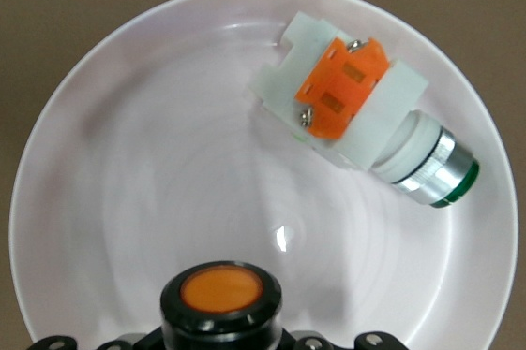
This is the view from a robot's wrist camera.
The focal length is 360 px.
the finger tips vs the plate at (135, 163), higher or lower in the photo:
lower
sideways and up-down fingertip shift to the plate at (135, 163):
0.03m left, 0.07m up
